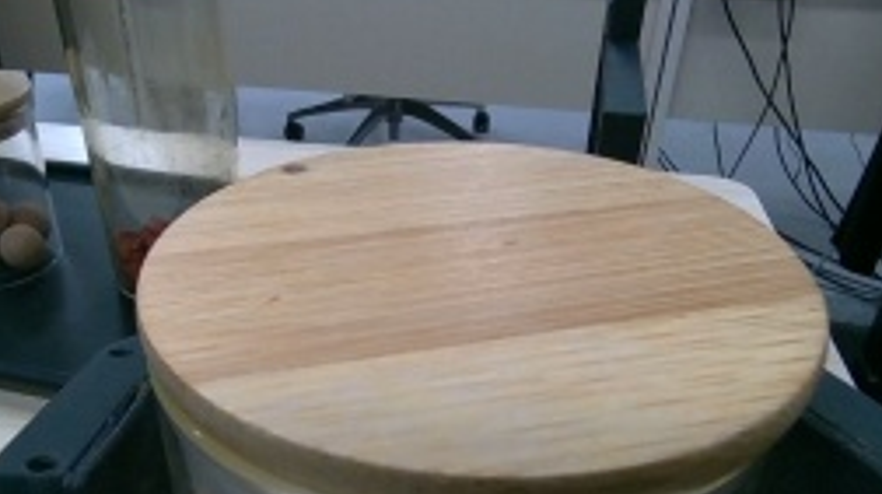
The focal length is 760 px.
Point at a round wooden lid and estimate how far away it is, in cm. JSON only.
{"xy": [481, 334], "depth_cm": 6.3}
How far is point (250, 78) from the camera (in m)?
1.81
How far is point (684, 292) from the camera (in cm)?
6.8
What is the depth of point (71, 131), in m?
0.59
